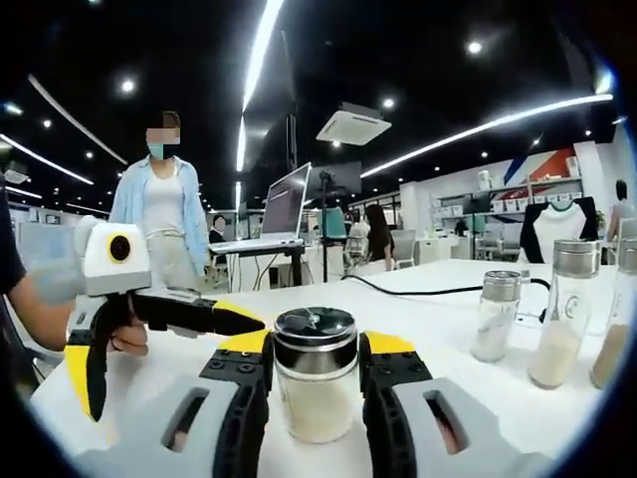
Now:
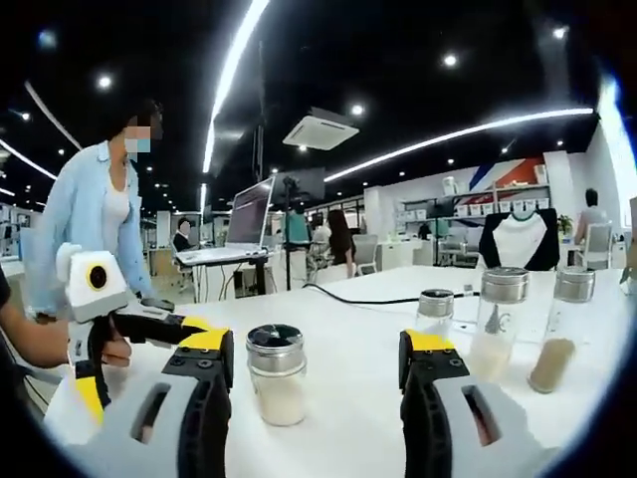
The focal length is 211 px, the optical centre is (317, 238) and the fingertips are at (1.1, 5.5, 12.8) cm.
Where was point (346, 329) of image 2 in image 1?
[392, 321]
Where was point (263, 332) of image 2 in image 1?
[298, 316]
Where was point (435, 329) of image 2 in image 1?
[498, 319]
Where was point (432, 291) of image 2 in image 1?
[497, 272]
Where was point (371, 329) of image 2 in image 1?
[421, 321]
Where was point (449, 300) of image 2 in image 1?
[517, 282]
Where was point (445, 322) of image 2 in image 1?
[509, 310]
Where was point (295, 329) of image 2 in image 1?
[342, 313]
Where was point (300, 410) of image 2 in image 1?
[341, 424]
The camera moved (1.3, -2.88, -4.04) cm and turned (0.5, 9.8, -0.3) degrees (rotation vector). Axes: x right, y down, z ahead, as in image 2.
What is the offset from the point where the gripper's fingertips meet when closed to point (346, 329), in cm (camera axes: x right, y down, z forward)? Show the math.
In image 1: (392, 321)
Lens distortion: small
Without the rotation = (392, 321) rotated by (-0.5, -9.8, 0.3) degrees = (353, 320)
Disparity in y = 320 - 329 = -9 px, too small to triangulate
Depth ~ 33.8 cm
Right of the camera ~ 5.2 cm
Down from the camera ~ 15.6 cm
From the fingertips = (right, down, depth) - fingertips = (5.2, 15.6, 33.8) - (1.1, 5.5, 12.8) = (4.1, 10.1, 21.0) cm
Between the fingers? no
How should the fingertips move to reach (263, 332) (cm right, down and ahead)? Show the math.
In image 1: (298, 316)
Lens distortion: too large to triangulate
Depth ~ 14.7 cm
Right of the camera ~ -4.1 cm
Down from the camera ~ 7.2 cm
From the fingertips = (right, down, depth) - fingertips = (-4.1, 7.2, 14.7) - (1.1, 5.5, 12.8) = (-5.2, 1.7, 1.9) cm
Between the fingers? no
